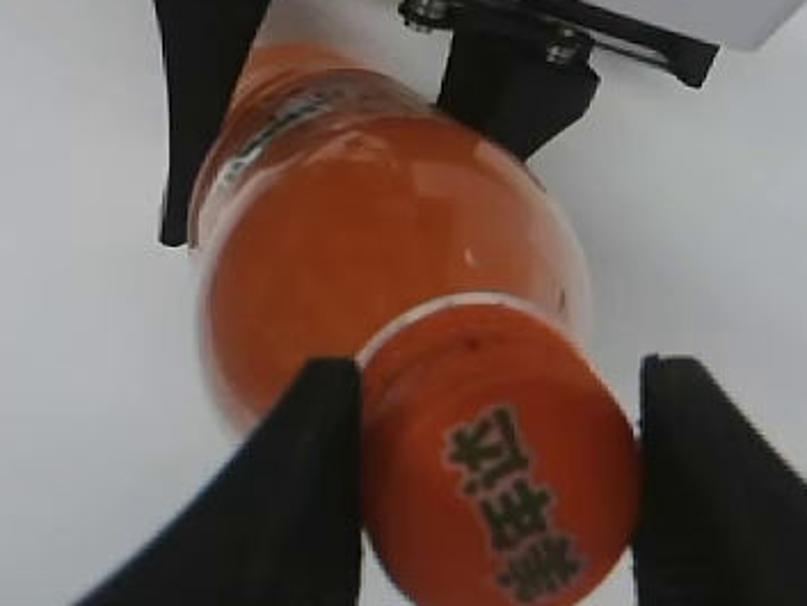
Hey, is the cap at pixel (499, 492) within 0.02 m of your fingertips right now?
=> yep
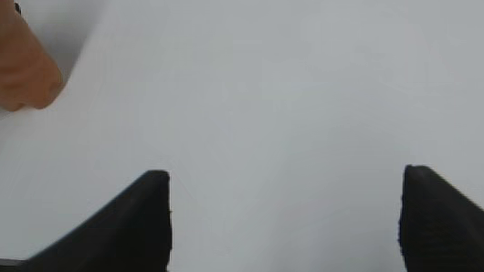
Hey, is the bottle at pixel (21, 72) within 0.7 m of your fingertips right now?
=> yep
